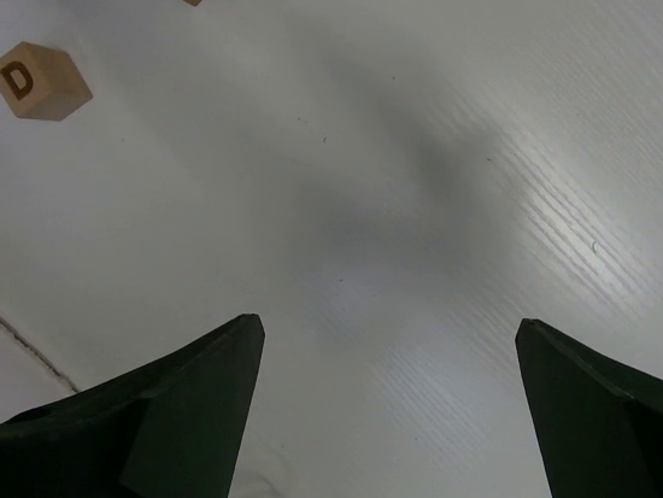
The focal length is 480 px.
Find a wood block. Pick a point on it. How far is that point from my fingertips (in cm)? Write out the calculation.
Where the fingertips would meet: pixel (385, 331), depth ≈ 14.9 cm
Wood block: pixel (43, 87), depth ≈ 25.5 cm
Ahead = object depth - fingertip depth = 25.5 - 14.9 = 10.6 cm
Right of the fingertips ≈ -18.8 cm
Down from the fingertips ≈ -11.7 cm
Total distance = √(ahead² + right² + down²) = √(10.6² + (-18.8)² + (-11.7)²) = 24.5 cm
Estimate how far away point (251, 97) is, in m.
0.27
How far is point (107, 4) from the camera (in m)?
0.27
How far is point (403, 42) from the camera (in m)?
0.25
